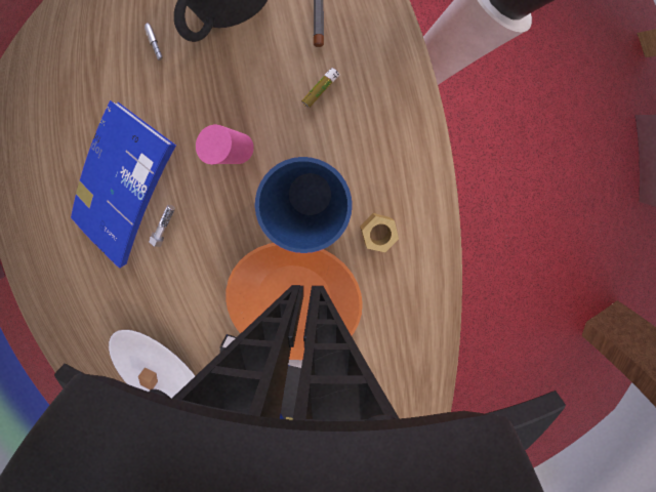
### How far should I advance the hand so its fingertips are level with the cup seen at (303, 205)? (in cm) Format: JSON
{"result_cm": 14.9}

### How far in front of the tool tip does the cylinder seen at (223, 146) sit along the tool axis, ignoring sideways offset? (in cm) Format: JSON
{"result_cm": 9.3}

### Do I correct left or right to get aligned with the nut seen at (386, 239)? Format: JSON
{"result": "right"}

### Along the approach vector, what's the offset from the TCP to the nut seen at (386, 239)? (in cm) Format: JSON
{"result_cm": 14.4}

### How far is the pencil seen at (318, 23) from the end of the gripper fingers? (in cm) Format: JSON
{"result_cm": 24.5}

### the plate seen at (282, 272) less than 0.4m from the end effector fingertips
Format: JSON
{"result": true}

